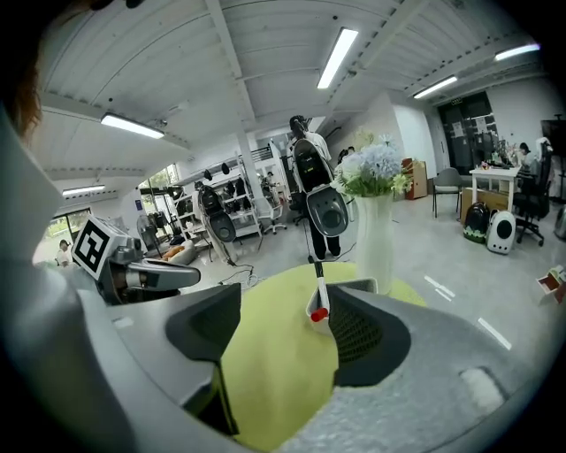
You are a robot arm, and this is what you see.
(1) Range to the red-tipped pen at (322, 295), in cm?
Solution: Close to 25.1 cm.
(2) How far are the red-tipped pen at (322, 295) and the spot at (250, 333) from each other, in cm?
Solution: Just about 18.5 cm.
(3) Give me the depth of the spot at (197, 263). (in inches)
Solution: About 94.3 in from the camera.
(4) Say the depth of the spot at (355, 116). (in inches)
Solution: It's 127.3 in away.
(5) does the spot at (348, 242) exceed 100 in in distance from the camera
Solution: No.
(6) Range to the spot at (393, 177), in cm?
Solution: The spot at (393, 177) sits about 15.4 cm away.
